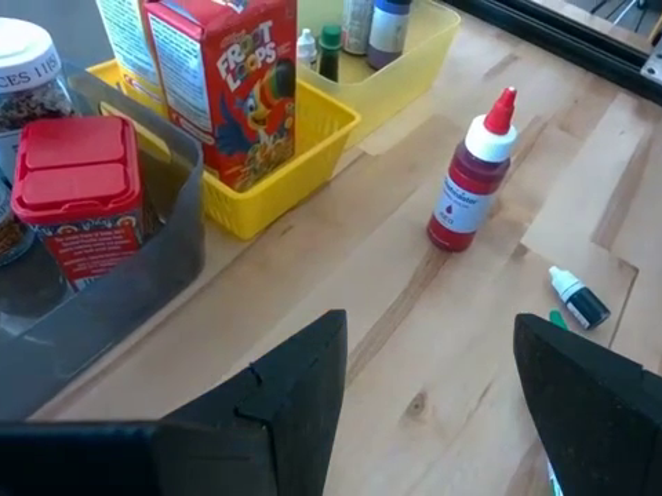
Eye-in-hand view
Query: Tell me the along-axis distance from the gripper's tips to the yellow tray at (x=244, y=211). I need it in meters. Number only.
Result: 0.151
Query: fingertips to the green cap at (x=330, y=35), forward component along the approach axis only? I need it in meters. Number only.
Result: 0.291
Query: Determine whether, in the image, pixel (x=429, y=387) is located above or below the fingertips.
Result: below
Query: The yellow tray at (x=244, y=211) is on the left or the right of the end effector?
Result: left
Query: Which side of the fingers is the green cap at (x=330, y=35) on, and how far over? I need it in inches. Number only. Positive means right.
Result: -2.3
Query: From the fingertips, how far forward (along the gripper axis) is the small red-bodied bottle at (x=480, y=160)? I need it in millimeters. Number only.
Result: 163
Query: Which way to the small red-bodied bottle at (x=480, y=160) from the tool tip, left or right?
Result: right
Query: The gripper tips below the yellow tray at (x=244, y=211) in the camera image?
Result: yes
